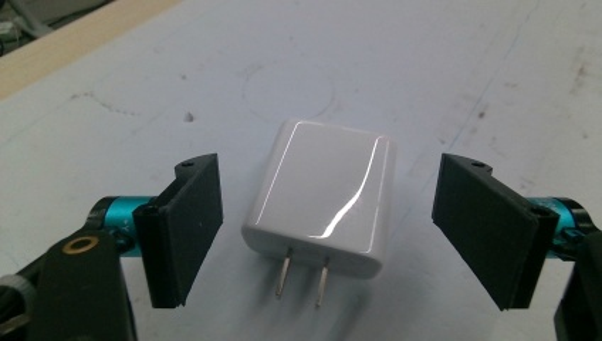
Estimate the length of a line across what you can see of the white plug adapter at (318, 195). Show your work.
Physical size ~ 5.1 cm
Edges: (310, 262), (327, 126)
Size in pixels = sqrt((327 - 310)**2 + (262 - 126)**2) = 137 px
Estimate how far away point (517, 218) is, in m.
0.067
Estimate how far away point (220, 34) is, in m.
0.198
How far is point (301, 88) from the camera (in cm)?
17.0
